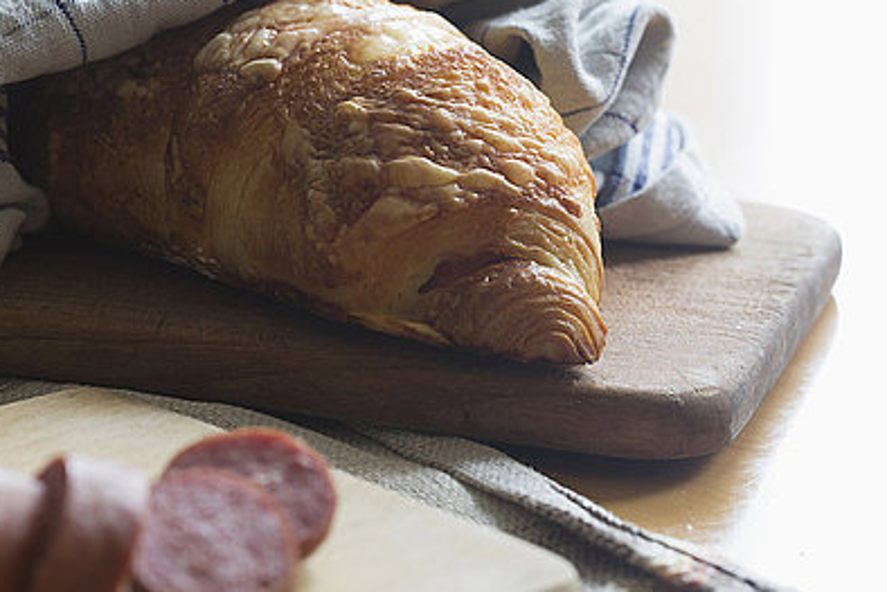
The camera is separated from the croissant by 65.4 centimetres.
